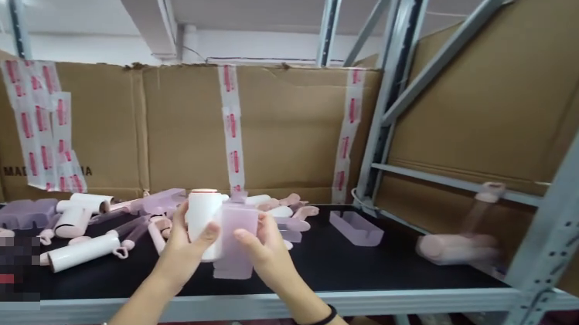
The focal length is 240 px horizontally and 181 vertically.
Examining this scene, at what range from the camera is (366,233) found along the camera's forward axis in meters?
0.542

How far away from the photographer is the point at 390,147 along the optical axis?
0.781 metres

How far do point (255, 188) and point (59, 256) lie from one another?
50.3 cm

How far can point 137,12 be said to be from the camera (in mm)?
1534

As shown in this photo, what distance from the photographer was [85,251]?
0.293m

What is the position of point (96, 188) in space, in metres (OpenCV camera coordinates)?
(-0.504, 0.093, 0.532)

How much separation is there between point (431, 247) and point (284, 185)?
349 millimetres

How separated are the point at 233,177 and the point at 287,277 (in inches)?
17.29

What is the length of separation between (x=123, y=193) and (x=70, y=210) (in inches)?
5.78

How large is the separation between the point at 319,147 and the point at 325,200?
0.217 meters

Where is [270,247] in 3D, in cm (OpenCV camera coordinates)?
(-2.1, 12.9, 28.3)

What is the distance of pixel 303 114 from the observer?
2.273ft

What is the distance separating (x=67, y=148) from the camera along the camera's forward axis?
1.586ft

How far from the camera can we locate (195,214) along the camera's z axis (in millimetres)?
274

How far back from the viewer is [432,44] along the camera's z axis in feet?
2.222

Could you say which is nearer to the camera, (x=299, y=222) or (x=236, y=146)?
(x=299, y=222)

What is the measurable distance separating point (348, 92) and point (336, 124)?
0.110 meters

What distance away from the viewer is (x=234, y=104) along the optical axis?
619 millimetres

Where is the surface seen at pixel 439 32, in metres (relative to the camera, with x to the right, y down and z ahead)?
(0.301, -0.369, 0.677)
